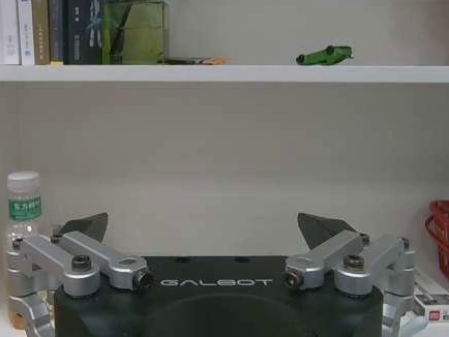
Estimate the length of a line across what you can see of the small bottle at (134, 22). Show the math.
Actual span ≈ 9.2 cm
Opposite edges: (102, 22), (168, 22)
Span in pixels = 168 - 102 = 66 px
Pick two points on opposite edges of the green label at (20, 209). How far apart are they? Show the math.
Actual span ≈ 3.9 cm
Opposite edges: (10, 211), (41, 207)
Span in pixels = sqrt((41 - 10)^2 + (211 - 207)^2) = 31 px
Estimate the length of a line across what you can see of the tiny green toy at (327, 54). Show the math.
Actual span ≈ 7.7 cm
Opposite edges: (298, 56), (352, 54)
Span in pixels = sqrt((352 - 298)^2 + (56 - 54)^2) = 54 px
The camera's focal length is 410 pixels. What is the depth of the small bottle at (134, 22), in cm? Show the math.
Depth = focal length * actual span / span in pixels = 410 * 9.2 / 66 = 57.2 cm
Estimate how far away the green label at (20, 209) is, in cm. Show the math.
Depth = focal length * actual span / span in pixels = 410 * 3.9 / 31 = 51.6 cm
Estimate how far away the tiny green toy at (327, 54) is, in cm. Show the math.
Depth = focal length * actual span / span in pixels = 410 * 7.7 / 54 = 58.5 cm
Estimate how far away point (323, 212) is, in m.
0.72
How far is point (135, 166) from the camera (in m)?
0.74
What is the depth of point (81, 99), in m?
0.72
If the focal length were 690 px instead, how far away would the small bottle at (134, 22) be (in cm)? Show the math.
Depth = focal length * actual span / span in pixels = 690 * 9.2 / 66 = 96.2 cm
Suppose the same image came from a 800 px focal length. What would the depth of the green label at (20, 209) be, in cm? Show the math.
Depth = focal length * actual span / span in pixels = 800 * 3.9 / 31 = 100.6 cm
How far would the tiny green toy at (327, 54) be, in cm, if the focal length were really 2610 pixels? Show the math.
Depth = focal length * actual span / span in pixels = 2610 * 7.7 / 54 = 372.2 cm
